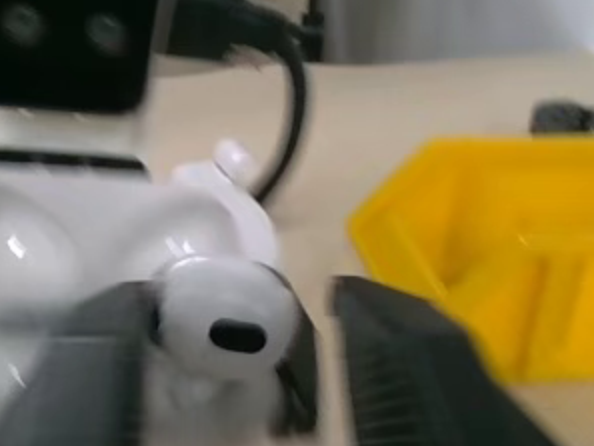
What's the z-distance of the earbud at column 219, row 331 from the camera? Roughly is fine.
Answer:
10 cm
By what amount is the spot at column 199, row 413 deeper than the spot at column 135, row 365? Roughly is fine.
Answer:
4 cm
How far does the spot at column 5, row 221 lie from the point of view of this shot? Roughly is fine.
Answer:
12 cm
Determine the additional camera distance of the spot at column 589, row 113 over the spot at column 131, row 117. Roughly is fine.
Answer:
45 cm
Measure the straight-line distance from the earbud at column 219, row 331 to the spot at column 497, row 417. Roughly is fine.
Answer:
4 cm
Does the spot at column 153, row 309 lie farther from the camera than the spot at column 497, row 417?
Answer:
yes
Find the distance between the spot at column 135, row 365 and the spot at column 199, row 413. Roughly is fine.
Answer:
4 cm
